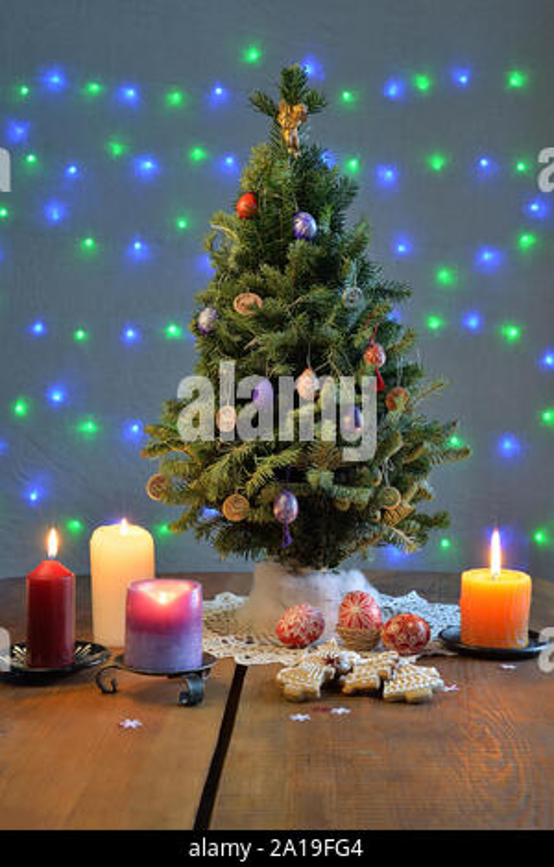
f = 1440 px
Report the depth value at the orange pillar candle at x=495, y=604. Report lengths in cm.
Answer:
approximately 143.7 cm
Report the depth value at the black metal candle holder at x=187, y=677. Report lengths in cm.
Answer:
approximately 130.0 cm
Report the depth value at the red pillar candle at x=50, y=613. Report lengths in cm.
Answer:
approximately 134.5 cm
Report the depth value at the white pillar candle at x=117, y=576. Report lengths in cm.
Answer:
approximately 149.6 cm
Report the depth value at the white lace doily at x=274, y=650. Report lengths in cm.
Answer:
approximately 146.8 cm
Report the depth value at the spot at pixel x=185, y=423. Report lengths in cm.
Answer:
approximately 160.9 cm
